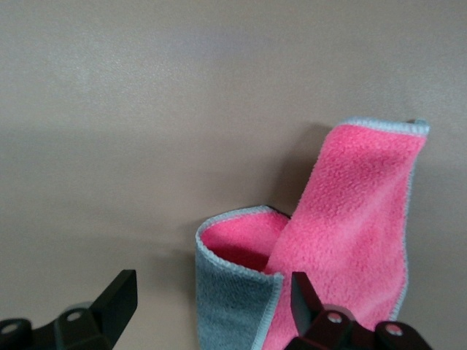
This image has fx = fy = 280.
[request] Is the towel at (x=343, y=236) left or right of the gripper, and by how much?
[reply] Probably 0.071 metres right.
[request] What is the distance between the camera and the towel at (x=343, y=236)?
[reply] Roughly 0.157 metres.
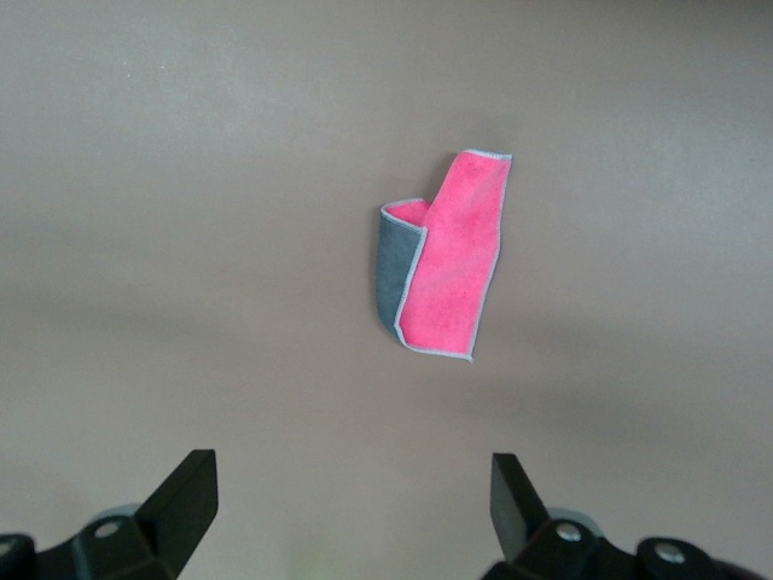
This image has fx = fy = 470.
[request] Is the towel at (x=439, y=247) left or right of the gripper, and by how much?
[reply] Probably 0.068 metres right.
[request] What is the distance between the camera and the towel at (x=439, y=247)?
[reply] Roughly 0.508 metres.
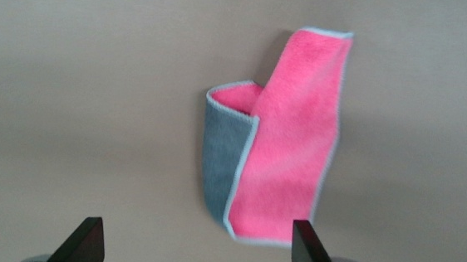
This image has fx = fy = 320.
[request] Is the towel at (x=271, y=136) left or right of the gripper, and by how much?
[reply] Probably 0.059 metres right.
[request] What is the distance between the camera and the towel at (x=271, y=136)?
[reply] Roughly 0.310 metres.
